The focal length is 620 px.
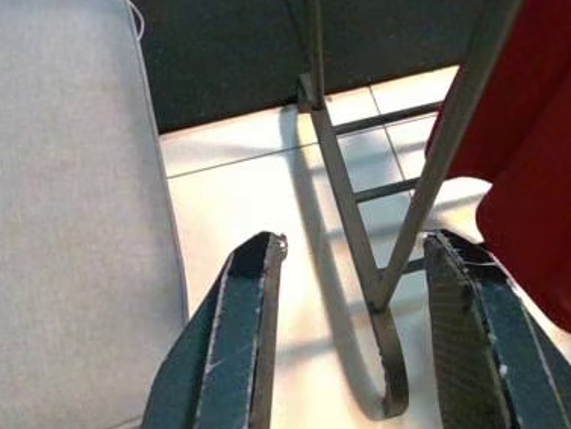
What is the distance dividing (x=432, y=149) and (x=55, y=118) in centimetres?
39.9

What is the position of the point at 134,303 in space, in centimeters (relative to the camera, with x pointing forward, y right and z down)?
(55.4, -13.2, 7.7)

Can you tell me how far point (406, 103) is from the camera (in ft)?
3.464

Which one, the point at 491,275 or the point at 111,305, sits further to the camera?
the point at 111,305

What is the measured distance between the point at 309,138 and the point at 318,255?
21.6 centimetres

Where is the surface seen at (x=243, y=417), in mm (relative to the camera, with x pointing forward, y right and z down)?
(70, -5, 22)

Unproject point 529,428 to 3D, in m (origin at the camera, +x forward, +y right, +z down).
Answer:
(0.068, 0.027, 0.024)

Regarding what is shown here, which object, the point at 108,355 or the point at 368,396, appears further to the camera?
the point at 368,396

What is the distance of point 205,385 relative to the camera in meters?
0.074

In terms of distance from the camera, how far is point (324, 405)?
0.861 m

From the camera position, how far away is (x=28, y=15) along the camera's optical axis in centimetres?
69.4

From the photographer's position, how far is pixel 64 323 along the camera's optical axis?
0.538 meters

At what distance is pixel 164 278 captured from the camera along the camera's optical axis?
0.579m

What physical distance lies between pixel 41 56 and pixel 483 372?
68.1cm

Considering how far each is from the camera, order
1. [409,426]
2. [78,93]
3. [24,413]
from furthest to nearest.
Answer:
[409,426] > [78,93] > [24,413]

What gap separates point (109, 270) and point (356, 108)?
61.8 cm

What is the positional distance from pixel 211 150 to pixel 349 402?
1.527 feet

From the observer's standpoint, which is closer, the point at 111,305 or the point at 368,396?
the point at 111,305

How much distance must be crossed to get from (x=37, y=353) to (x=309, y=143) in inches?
24.40

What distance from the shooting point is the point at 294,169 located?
1025 millimetres

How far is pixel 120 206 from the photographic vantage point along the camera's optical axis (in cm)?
59.1

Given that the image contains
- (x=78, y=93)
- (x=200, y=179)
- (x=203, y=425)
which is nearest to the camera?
(x=203, y=425)

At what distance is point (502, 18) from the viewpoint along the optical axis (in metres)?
0.296
